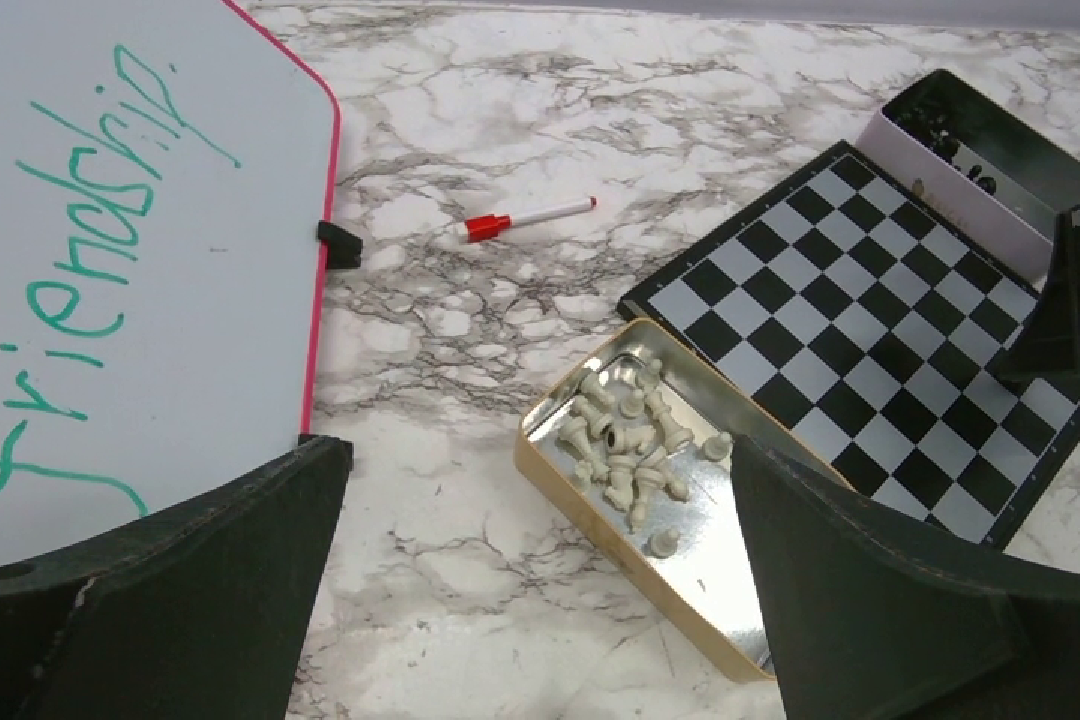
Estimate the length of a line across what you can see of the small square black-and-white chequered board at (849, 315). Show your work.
Actual size: about 28.2 cm
Opposite edges: (727, 223), (1057, 471)
Apparent size = sqrt((1057 - 727)^2 + (471 - 223)^2) = 413 px
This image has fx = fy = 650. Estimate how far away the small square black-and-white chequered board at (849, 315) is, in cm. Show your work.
Distance from the camera = focal length * actual size / apparent size = 650 * 28.2 / 413 = 44.4 cm
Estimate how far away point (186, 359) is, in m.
0.316
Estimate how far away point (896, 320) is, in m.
0.473
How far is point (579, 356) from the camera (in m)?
0.442
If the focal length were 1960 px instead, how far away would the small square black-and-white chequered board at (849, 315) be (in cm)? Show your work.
Distance from the camera = focal length * actual size / apparent size = 1960 * 28.2 / 413 = 133.8 cm
